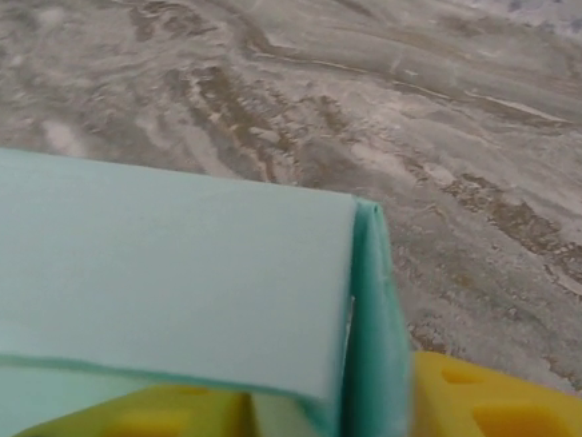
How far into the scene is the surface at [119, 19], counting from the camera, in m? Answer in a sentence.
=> In this image, the depth of the surface at [119, 19] is roughly 0.322 m.
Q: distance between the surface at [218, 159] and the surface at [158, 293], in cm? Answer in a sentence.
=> The straight-line distance between the surface at [218, 159] and the surface at [158, 293] is 17.4 cm.
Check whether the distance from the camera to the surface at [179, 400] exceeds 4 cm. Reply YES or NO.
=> YES
